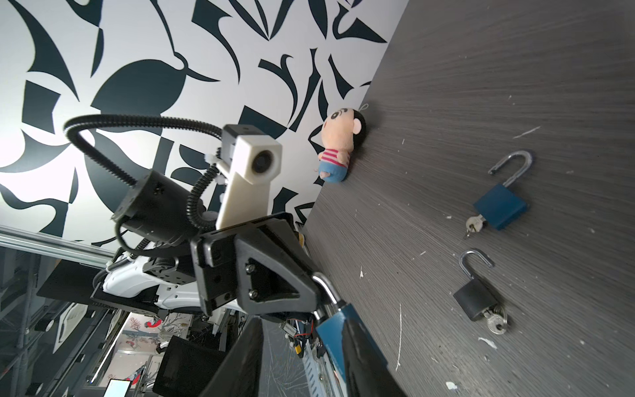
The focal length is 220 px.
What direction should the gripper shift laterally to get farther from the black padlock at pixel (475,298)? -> left
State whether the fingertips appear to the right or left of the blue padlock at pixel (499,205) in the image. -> left
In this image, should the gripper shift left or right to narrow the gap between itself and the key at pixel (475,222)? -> right
